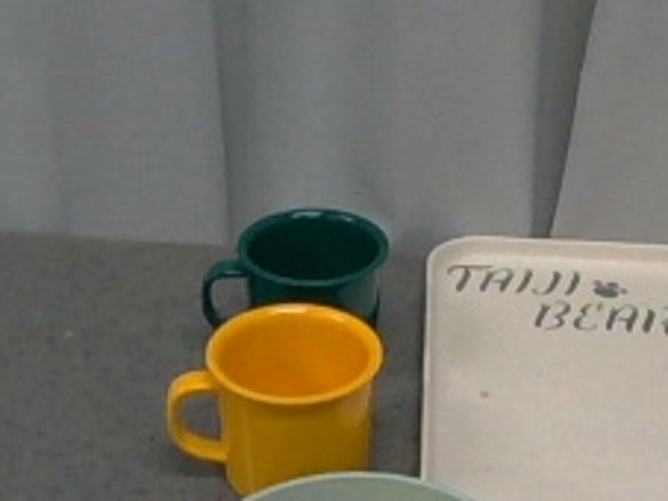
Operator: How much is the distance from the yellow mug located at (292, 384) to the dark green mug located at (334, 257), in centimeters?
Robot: 10.2 centimetres
